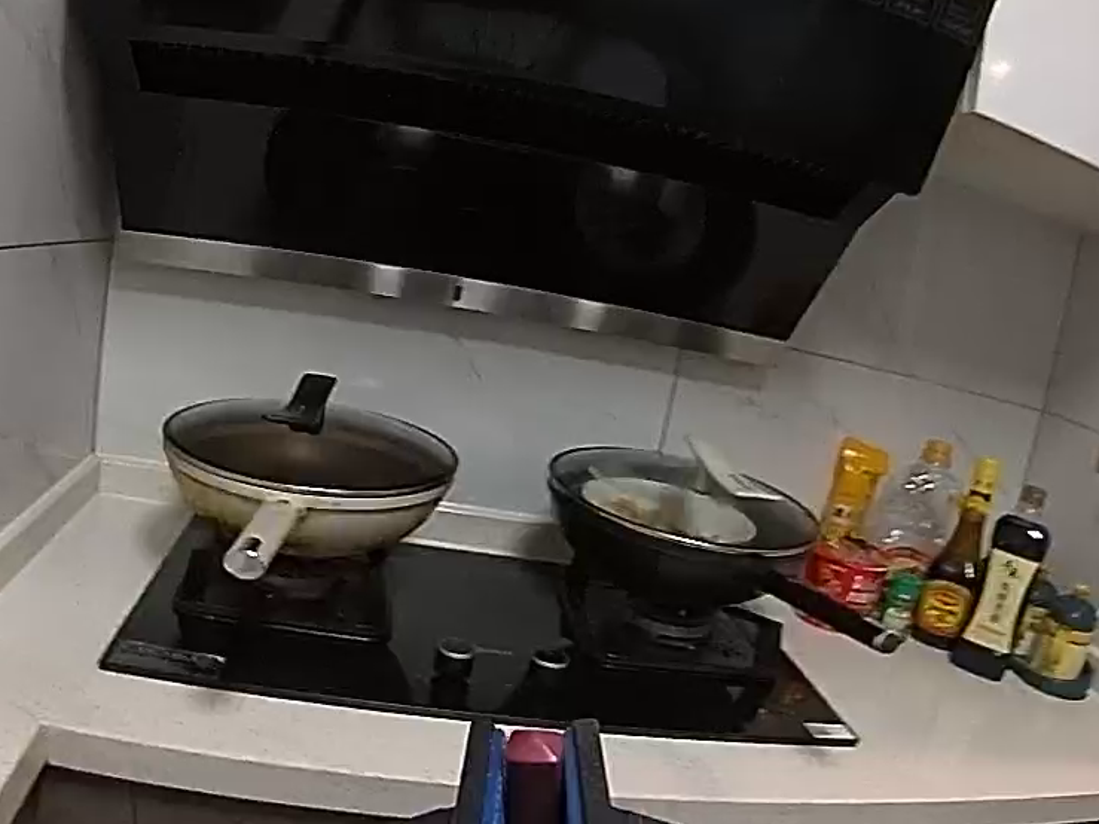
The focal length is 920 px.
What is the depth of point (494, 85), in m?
0.82
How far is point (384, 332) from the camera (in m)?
1.19
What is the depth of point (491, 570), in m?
1.19
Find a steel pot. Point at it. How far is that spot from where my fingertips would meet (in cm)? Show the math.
Where the fingertips would meet: at (531, 745), depth ≈ 13.1 cm
Steel pot: at (311, 478), depth ≈ 88.1 cm
Ahead = object depth − fingertip depth = 88.1 − 13.1 = 75.0 cm
Right of the fingertips ≈ -21.7 cm
Down from the fingertips ≈ -6.3 cm
Distance = √(ahead² + right² + down²) = √(75.0² + (-21.7)² + (-6.3)²) = 78.3 cm
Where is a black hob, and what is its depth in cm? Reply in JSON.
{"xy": [650, 667], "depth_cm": 97.9}
